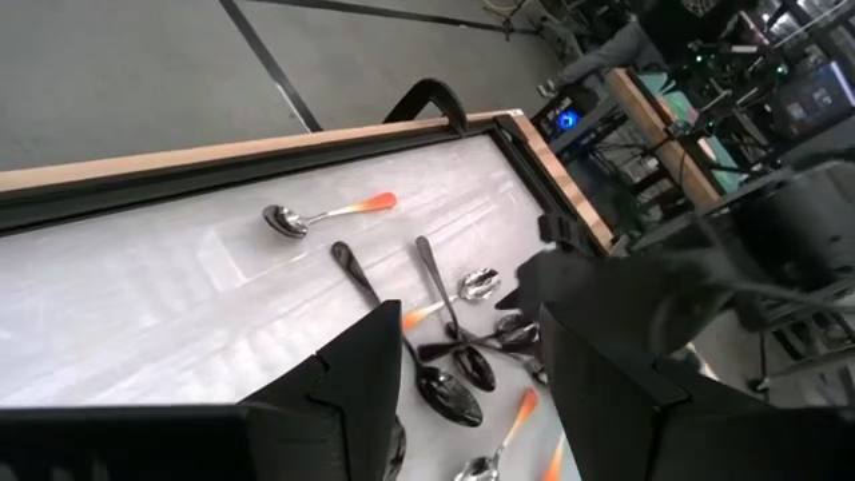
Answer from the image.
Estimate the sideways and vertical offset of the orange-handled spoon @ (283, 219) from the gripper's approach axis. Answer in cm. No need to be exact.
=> Move the gripper 14 cm left and 5 cm down.
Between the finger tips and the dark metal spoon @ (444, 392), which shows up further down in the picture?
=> The dark metal spoon @ (444, 392) is further down in the picture.
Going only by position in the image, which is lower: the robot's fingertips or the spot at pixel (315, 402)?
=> The spot at pixel (315, 402) is lower in the image.
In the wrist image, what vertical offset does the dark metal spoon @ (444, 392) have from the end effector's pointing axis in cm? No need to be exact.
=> Approximately 20 cm down.
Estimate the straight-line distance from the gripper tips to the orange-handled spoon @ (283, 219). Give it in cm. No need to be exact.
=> About 30 cm straight-line.
